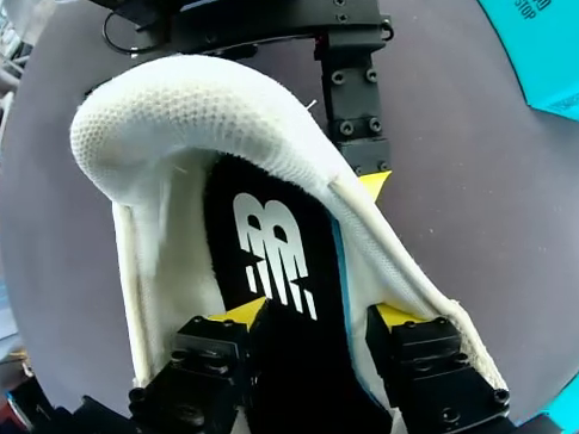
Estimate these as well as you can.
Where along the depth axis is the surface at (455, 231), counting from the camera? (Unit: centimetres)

Approx. 14.1 cm.

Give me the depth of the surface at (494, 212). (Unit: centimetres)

Approx. 14.0 cm.

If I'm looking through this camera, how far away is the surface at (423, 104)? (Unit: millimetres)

Approx. 143 mm.

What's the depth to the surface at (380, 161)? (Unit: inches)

Approx. 3.6 in.

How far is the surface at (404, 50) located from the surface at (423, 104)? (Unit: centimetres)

Approx. 4.8 cm.

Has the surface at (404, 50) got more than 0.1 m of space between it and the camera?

Yep.

